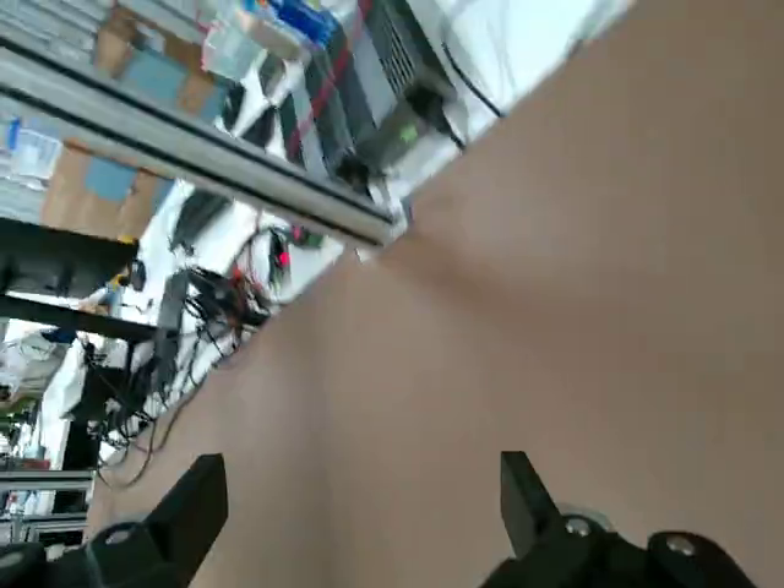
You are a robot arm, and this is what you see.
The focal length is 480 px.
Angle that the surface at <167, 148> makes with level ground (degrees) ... 84
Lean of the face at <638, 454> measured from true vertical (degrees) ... 90
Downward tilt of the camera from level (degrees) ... 38
